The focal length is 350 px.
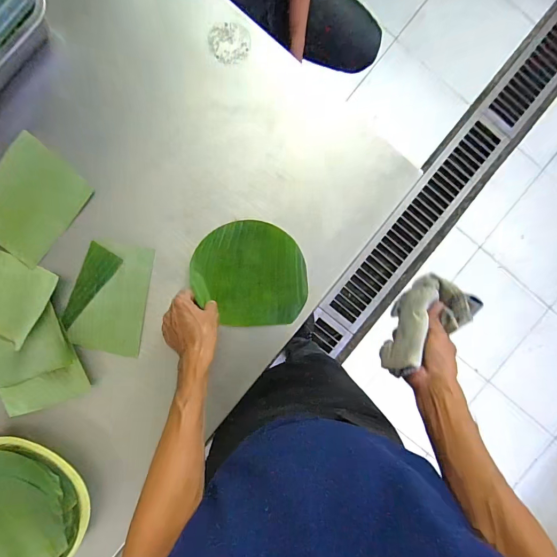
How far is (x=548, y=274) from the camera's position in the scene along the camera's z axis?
65.35 inches

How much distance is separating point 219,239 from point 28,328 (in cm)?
34.2

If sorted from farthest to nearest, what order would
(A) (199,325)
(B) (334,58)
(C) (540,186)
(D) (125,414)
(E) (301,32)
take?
(C) (540,186)
(B) (334,58)
(E) (301,32)
(D) (125,414)
(A) (199,325)

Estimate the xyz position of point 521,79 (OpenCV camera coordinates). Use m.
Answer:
(1.041, -0.843, 1.713)

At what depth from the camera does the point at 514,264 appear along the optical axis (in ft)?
5.527

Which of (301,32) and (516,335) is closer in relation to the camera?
(301,32)

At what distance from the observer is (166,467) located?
1.183 ft

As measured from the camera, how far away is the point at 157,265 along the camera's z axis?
0.570m

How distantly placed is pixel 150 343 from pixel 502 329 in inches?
70.04

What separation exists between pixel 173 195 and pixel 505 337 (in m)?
1.787

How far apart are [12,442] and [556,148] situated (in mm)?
2140

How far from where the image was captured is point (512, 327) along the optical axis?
1.732 meters

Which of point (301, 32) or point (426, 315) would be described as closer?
point (426, 315)

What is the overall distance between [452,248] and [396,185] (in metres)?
1.212

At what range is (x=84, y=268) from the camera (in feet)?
1.800

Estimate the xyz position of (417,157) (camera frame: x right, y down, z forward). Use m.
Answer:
(0.597, -0.514, 1.652)

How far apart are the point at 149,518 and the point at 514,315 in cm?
187.2

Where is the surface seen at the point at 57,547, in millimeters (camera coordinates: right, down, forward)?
(-359, 435, 487)

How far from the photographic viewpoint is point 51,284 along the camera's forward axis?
540mm

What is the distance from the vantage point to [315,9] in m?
1.260

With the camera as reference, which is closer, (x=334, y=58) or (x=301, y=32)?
(x=301, y=32)

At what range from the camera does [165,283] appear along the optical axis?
1.859 ft

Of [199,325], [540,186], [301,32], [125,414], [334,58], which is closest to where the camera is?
[199,325]
